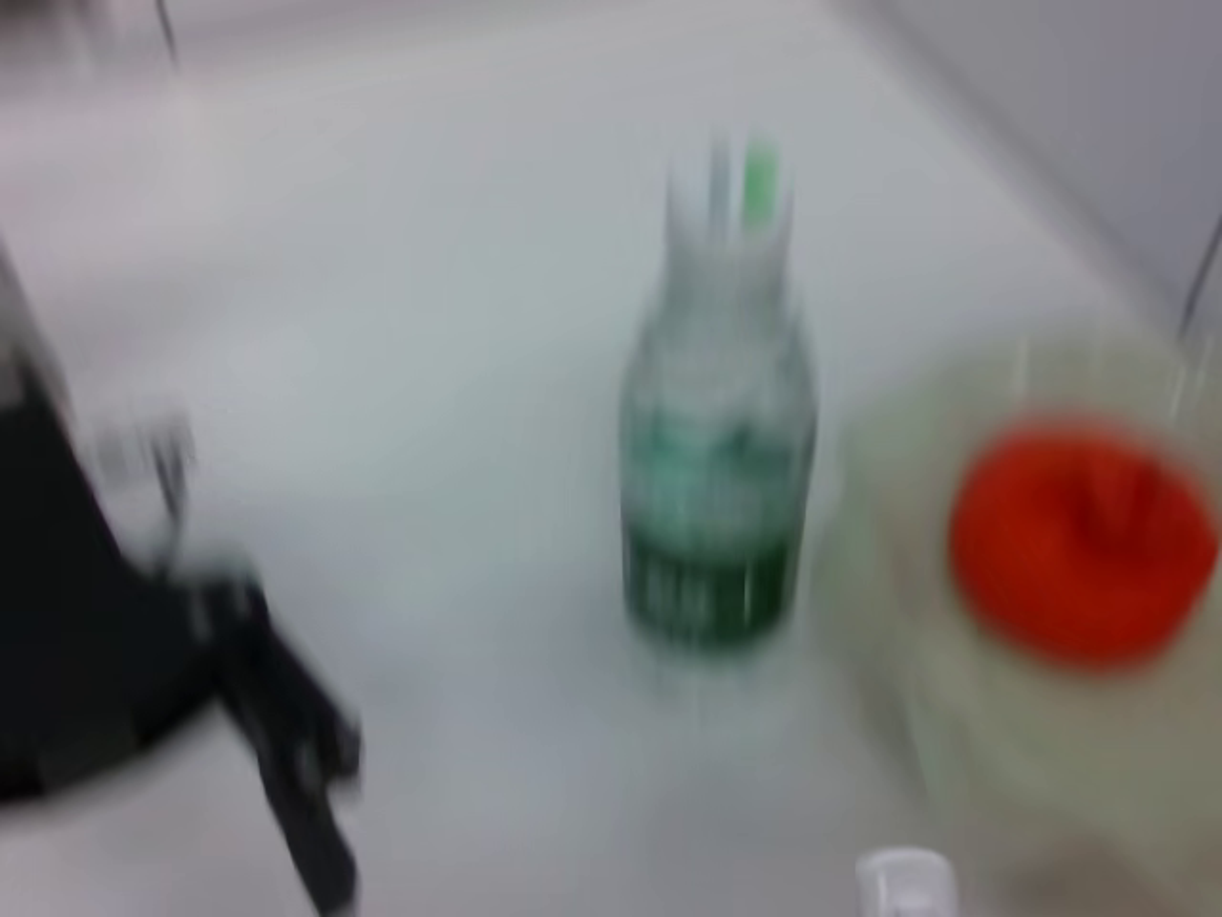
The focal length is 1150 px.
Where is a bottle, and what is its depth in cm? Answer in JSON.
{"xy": [716, 478], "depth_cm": 32.9}
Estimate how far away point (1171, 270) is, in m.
0.492
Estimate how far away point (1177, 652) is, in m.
0.390
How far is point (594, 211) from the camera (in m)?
0.545
